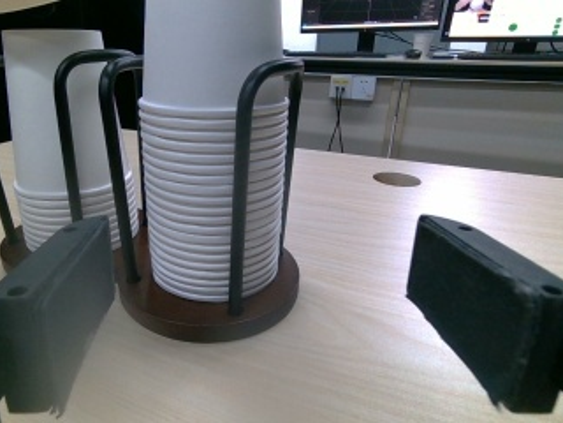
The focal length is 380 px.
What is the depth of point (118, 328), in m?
0.198
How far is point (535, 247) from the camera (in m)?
0.278
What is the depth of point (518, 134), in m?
1.367
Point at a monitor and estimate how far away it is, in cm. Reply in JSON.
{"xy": [382, 20], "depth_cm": 172.3}
